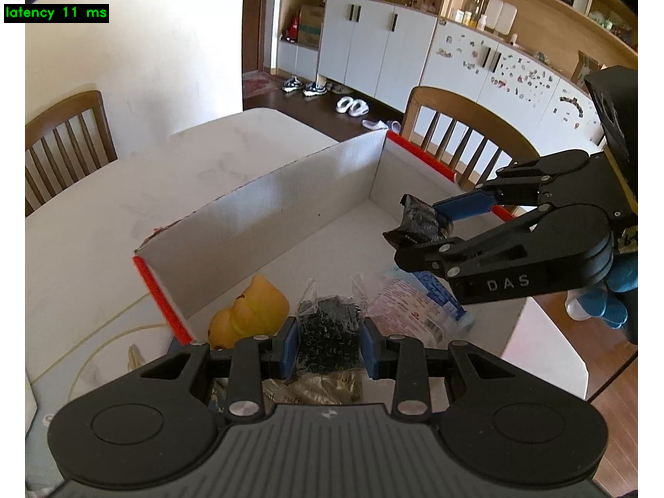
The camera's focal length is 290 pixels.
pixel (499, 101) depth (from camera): 1289 mm.
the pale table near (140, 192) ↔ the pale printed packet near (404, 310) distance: 372 mm.
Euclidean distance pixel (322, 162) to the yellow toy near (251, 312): 148 mm.
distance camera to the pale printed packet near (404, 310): 232 mm.
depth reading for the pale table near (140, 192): 338 mm.
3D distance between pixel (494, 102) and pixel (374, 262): 1645 mm.
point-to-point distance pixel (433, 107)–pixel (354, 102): 1550 mm.
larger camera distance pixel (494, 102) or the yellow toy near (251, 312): Pixel (494, 102).
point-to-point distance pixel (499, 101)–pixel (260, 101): 1792 mm.
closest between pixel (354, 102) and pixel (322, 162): Pixel (322, 162).
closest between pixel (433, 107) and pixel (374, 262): Pixel (374, 262).
